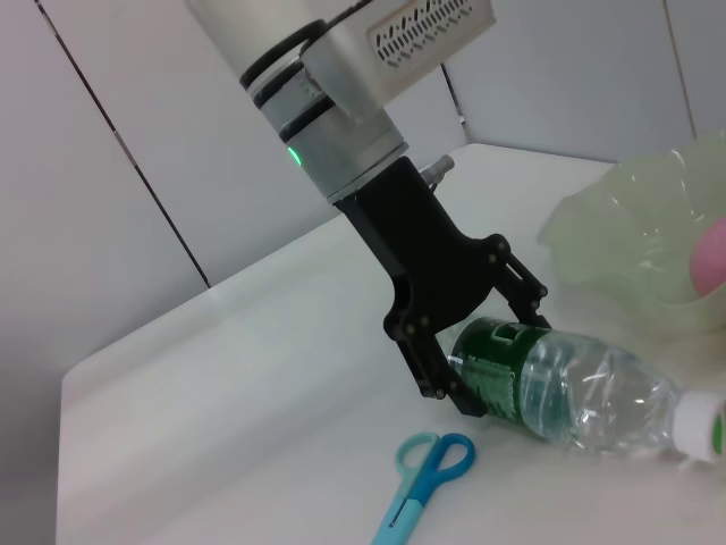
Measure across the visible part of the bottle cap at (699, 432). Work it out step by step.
True size: about 3.2 cm
Edges: (699, 392), (699, 459)
Size in the image = 459 - 392 = 67 px
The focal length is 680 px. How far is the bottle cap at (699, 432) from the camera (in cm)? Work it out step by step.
Distance = focal length * true size / size in the image = 680 * 3.2 / 67 = 32.5 cm
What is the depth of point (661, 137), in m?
0.617
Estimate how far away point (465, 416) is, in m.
0.450
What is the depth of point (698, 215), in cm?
52.7
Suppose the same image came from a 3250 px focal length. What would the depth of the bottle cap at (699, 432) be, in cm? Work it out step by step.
Distance = focal length * true size / size in the image = 3250 * 3.2 / 67 = 155.2 cm
